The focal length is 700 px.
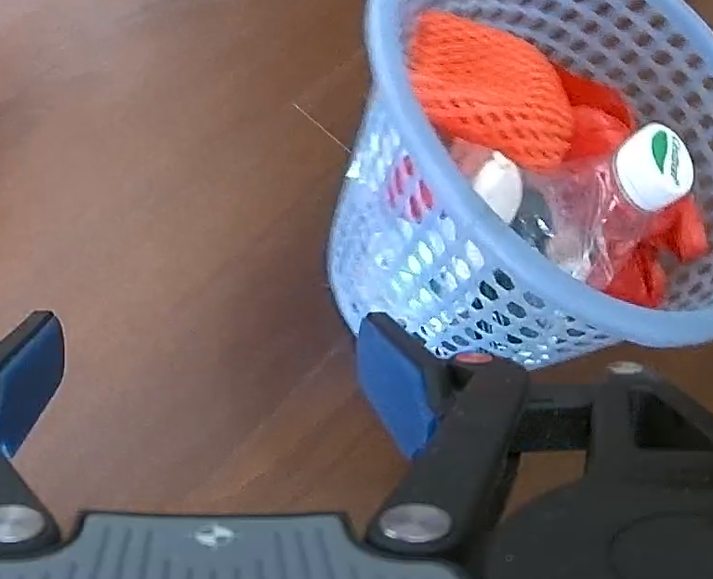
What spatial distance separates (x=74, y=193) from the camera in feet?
1.357

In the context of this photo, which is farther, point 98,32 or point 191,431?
point 98,32

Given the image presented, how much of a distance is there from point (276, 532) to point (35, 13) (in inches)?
20.01

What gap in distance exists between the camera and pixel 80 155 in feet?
1.392

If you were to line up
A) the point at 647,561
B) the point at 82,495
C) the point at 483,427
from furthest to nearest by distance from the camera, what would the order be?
the point at 82,495, the point at 483,427, the point at 647,561

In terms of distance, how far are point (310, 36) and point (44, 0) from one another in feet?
0.699

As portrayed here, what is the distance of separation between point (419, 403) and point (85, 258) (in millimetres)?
343

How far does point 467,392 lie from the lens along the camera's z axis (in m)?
0.099

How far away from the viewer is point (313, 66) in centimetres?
50.9

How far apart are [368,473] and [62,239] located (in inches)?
9.17

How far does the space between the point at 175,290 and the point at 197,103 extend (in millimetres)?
142

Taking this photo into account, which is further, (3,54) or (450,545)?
(3,54)

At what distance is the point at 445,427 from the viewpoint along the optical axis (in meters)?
0.088

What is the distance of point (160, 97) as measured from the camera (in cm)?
46.0

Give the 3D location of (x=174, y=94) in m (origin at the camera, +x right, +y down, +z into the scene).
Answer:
(-0.127, -0.136, 0.465)

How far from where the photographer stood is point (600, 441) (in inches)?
3.30

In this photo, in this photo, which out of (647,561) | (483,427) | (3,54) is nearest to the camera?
(647,561)

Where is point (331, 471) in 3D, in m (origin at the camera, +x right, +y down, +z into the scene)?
(-0.012, 0.107, 0.401)

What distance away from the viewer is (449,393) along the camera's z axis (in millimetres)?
106

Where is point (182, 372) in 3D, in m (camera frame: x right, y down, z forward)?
(-0.099, 0.049, 0.395)

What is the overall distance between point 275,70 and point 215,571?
0.479m

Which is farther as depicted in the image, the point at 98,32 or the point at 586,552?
the point at 98,32

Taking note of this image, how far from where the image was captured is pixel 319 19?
532 mm
